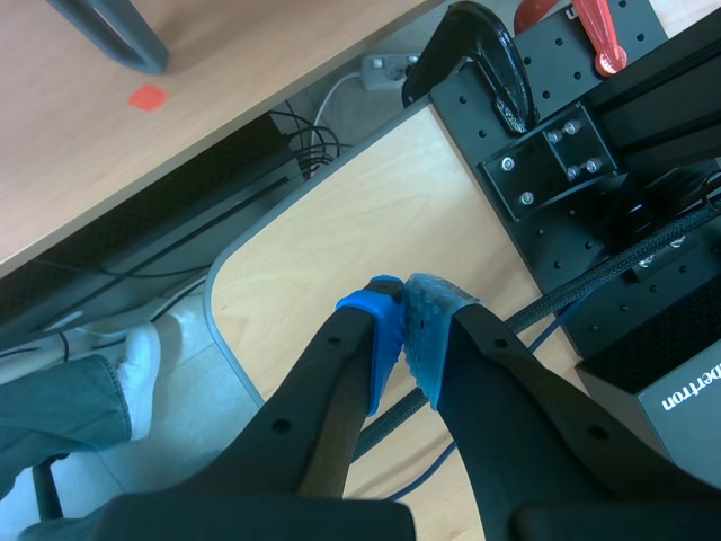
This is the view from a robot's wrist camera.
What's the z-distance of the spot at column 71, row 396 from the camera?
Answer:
Roughly 79.0 centimetres from the viewpoint.
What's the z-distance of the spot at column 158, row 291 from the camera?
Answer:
Roughly 86.6 centimetres from the viewpoint.
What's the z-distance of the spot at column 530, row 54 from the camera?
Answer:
Roughly 34.1 centimetres from the viewpoint.
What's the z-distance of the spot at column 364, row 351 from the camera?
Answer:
Roughly 9.5 centimetres from the viewpoint.
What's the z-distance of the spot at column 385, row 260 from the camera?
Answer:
Roughly 34.9 centimetres from the viewpoint.
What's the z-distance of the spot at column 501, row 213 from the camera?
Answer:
Roughly 34.6 centimetres from the viewpoint.
